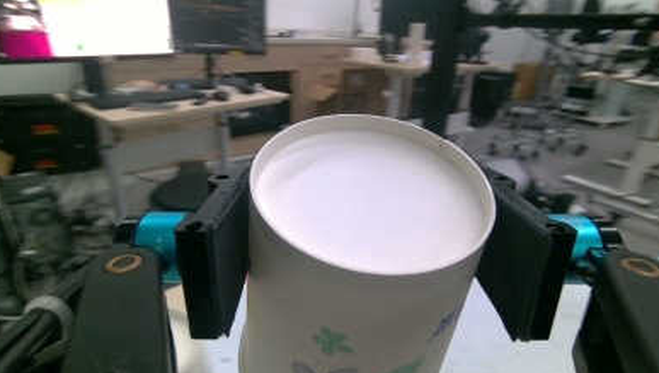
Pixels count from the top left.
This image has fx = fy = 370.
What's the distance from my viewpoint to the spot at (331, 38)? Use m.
3.021
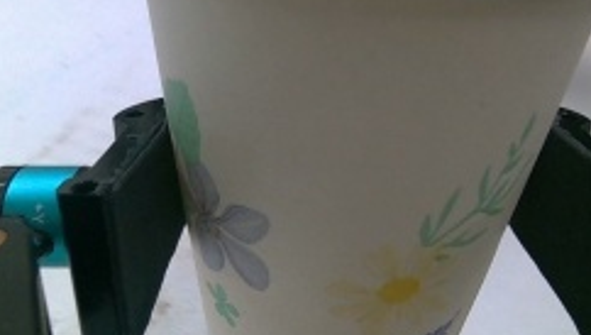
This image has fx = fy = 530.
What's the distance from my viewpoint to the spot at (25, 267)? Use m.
0.062
